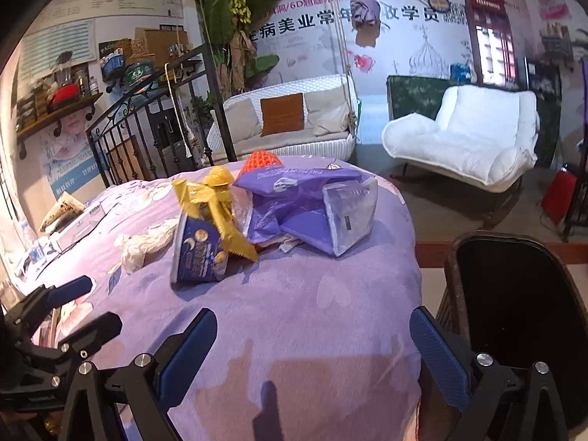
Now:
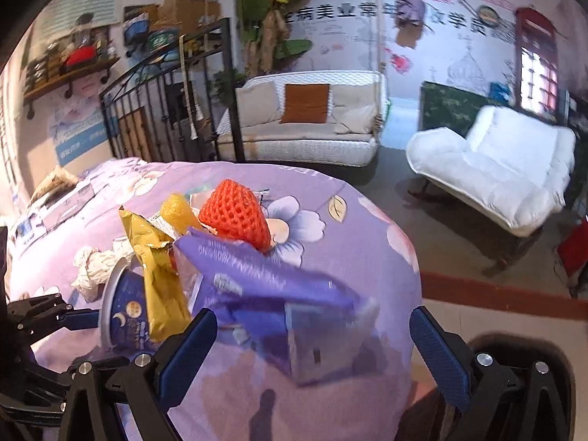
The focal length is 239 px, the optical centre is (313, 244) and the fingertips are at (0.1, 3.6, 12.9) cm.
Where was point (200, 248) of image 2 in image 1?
[259, 174]
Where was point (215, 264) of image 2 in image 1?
[273, 178]
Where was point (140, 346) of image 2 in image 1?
[204, 269]
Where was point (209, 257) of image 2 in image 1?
[267, 177]
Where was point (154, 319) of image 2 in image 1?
[224, 231]
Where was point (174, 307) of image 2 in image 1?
[234, 228]
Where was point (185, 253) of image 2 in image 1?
[244, 185]
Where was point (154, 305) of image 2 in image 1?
[221, 224]
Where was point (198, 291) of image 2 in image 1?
[250, 219]
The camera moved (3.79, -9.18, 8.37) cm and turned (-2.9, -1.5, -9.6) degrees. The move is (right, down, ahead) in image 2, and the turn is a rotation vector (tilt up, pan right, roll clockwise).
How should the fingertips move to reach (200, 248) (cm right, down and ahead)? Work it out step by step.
In image 1: (259, 174)
Lens distortion: small
With the camera's turn undone = (259, 174) rotated by (2.9, 1.5, 9.6) degrees = (278, 153)
Disparity in y = 153 - 248 = -95 px
Pixels from centre = 153 - 244 = -91 px
Depth = (focal length · move down - pixels from centre · move ahead) / disparity = (239 · (-9.18) - (-91) · 8.37) / (-95) = (-2194.02 - (-761.67)) / (-95) = -1432.35 / (-95) = 15.1 cm
Right of the camera ≈ -7.7 cm
Down from the camera ≈ 0.3 cm
Offset = (right, down, depth) - fingertips = (-7.7, 0.3, 15.1) - (0.1, 3.6, 12.9) = (-7.8, -3.3, 2.2) cm
Between the fingers? no
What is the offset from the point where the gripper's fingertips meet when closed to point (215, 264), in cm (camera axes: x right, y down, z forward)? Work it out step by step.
In image 1: (273, 178)
Lens distortion: small
With the camera's turn undone = (273, 178) rotated by (2.9, 1.5, 9.6) degrees = (291, 160)
Disparity in y = 160 - 264 = -104 px
Pixels from centre = 160 - 244 = -84 px
Depth = (focal length · move down - pixels from centre · move ahead) / disparity = (239 · (-9.18) - (-84) · 8.37) / (-104) = (-2194.02 - (-703.08)) / (-104) = -1490.94 / (-104) = 14.3 cm
Right of the camera ≈ -6.2 cm
Down from the camera ≈ 1.3 cm
Offset = (right, down, depth) - fingertips = (-6.2, 1.3, 14.3) - (0.1, 3.6, 12.9) = (-6.3, -2.3, 1.4) cm
Between the fingers? no
